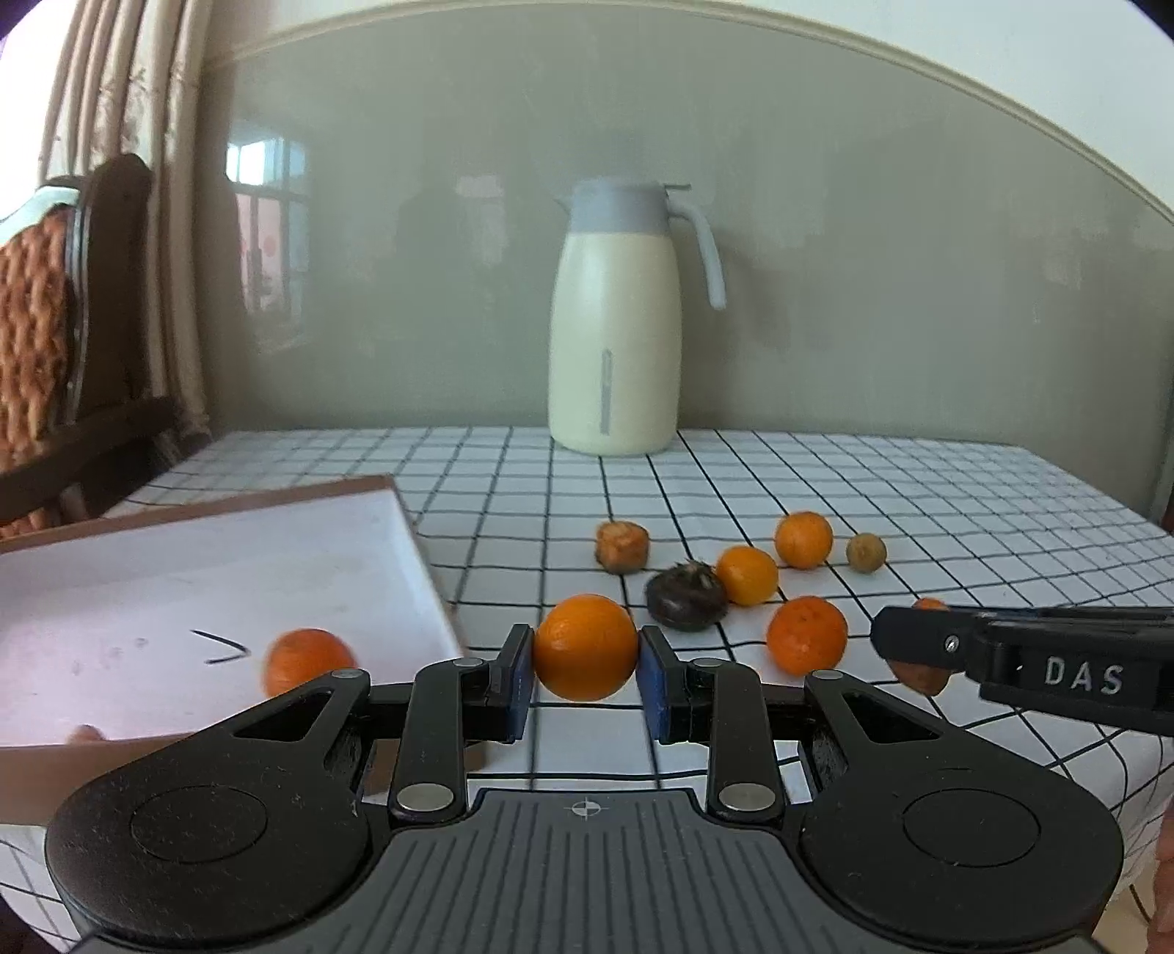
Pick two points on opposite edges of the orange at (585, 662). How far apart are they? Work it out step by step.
Physical size: about 2.9 cm
Opposite edges: (585, 594), (585, 701)
Apparent size = 701 - 594 = 107 px
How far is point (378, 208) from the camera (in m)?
0.557
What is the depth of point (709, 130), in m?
0.533
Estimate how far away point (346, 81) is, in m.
0.485
